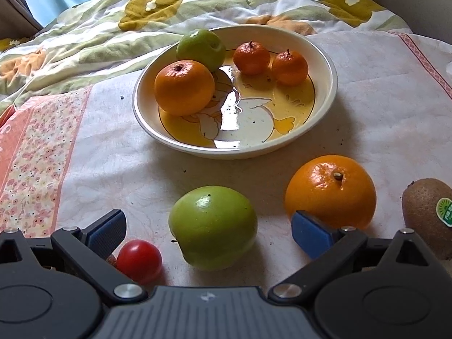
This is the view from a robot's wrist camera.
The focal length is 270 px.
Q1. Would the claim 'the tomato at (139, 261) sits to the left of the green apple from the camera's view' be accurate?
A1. yes

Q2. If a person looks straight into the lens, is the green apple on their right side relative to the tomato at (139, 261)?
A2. no

